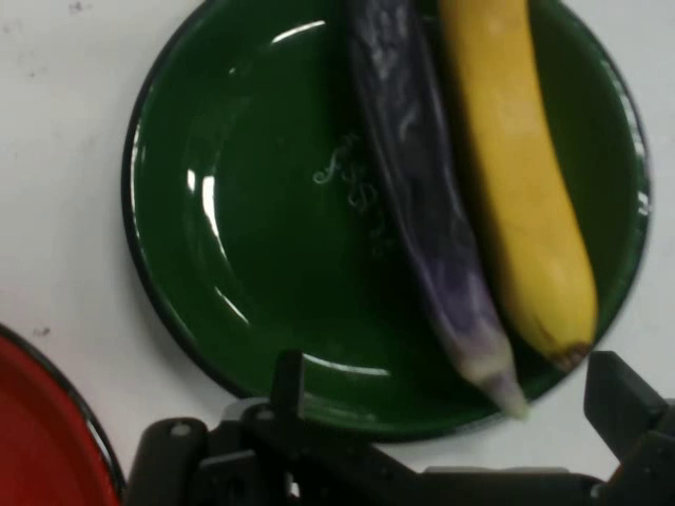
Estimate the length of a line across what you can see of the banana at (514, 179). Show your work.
True size: about 3.2 cm
Opposite edges: (478, 189), (560, 169)
Size in the image = sqrt((560 - 478)^2 + (189 - 169)^2) = 84 px
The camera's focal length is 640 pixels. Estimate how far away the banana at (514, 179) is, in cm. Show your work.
Depth = focal length * true size / size in the image = 640 * 3.2 / 84 = 24.4 cm
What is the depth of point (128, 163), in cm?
27.4
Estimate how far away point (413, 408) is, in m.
0.25
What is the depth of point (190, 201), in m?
0.29
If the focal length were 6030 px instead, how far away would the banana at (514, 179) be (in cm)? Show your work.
Depth = focal length * true size / size in the image = 6030 * 3.2 / 84 = 229.7 cm
